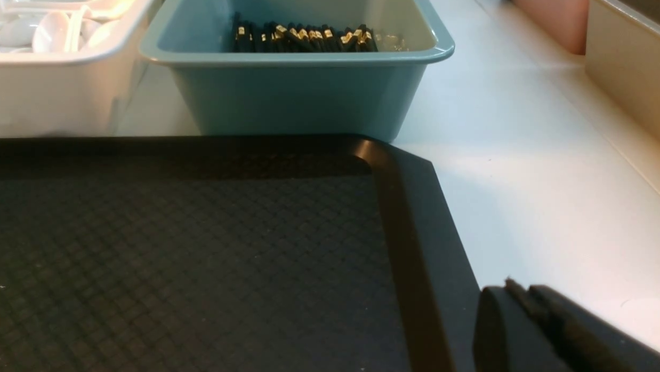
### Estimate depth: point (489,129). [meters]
Estimated at 0.448 meters.

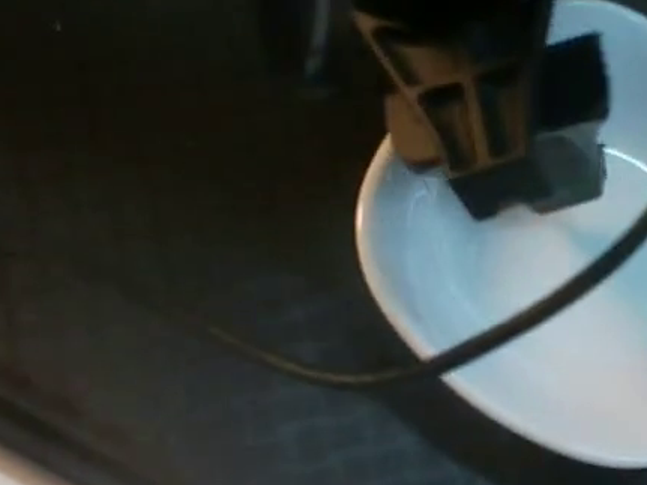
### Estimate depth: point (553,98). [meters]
Estimated at 0.330 meters.

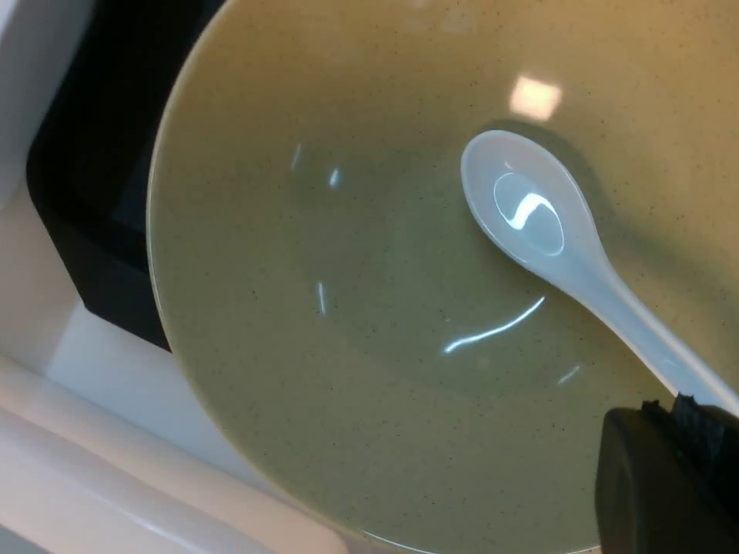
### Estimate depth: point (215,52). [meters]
Estimated at 0.240 meters.

